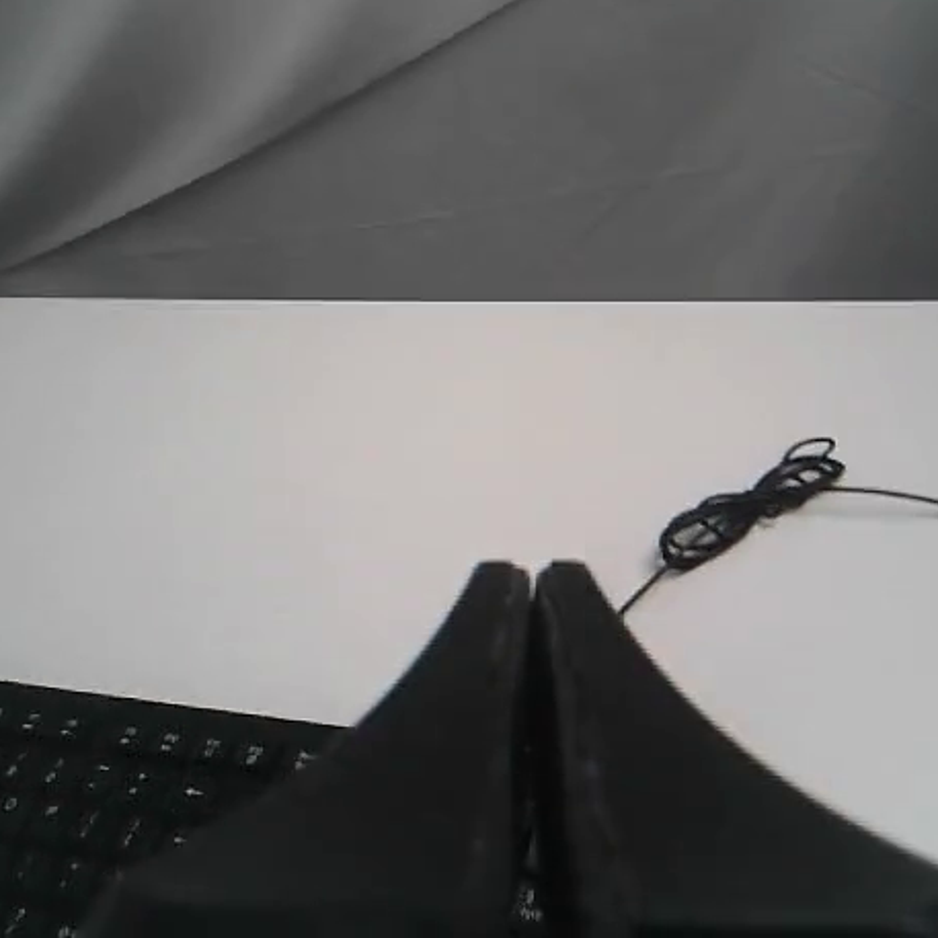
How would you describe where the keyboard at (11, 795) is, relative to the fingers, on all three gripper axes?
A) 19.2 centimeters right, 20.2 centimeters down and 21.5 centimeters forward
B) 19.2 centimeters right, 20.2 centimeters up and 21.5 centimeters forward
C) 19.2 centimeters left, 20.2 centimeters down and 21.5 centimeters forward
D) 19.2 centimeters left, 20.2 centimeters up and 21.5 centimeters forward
C)
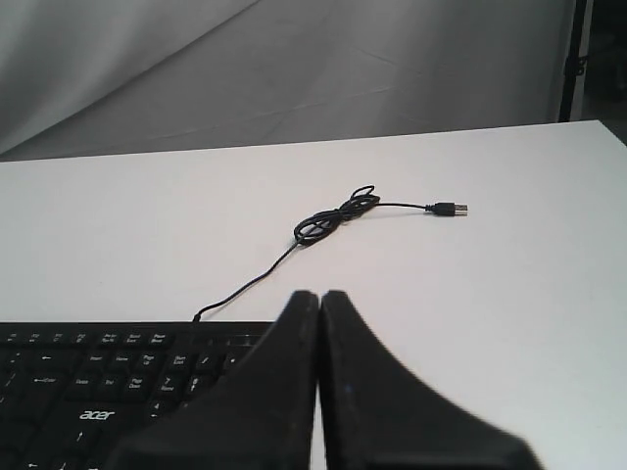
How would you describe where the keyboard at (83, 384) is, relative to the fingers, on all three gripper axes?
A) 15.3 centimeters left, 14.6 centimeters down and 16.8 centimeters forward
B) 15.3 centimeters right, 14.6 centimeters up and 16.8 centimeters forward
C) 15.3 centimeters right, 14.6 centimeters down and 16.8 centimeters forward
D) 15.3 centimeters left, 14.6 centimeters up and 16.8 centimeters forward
A)
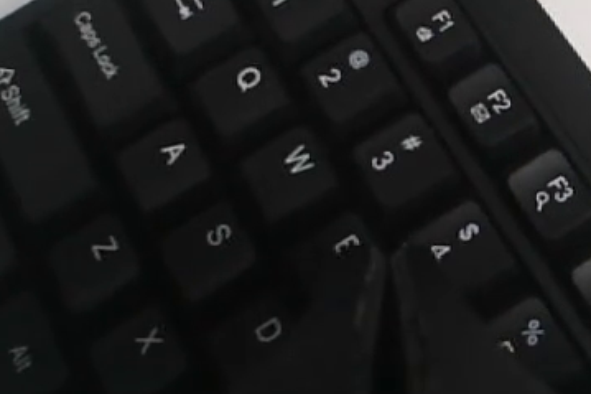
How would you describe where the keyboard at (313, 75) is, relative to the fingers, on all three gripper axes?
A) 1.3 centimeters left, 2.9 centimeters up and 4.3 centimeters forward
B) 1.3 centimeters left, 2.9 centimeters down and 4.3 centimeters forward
A)
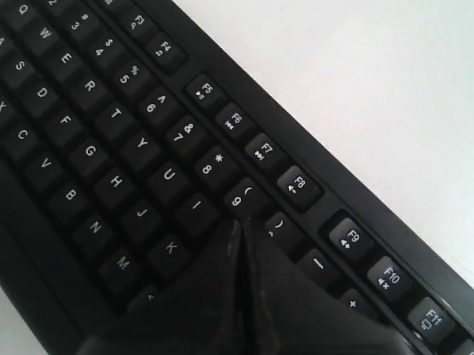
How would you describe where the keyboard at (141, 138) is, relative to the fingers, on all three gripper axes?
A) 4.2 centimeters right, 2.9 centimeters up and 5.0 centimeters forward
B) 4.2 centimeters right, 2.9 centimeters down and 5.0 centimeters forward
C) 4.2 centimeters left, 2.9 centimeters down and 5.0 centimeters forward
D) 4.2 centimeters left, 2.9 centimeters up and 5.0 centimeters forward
D)
